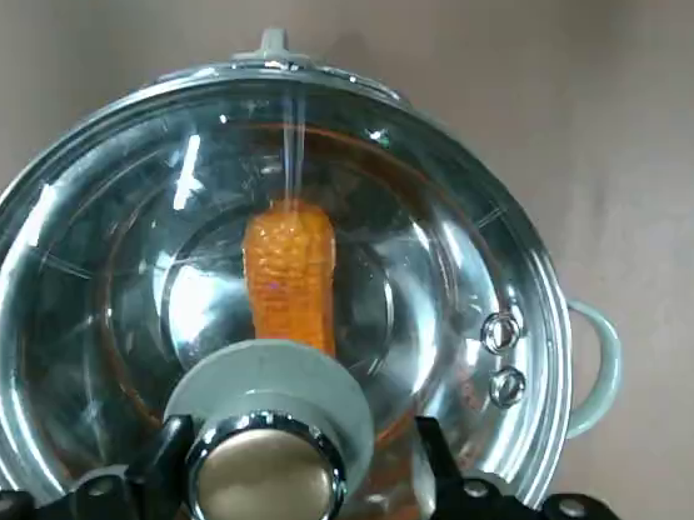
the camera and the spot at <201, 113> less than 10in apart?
yes
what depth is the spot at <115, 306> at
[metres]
~0.238m
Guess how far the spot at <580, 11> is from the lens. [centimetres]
~30.3cm
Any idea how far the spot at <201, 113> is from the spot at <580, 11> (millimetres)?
~249mm
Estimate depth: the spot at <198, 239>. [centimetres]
~25.6cm
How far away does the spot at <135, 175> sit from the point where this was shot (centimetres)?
~19.8cm
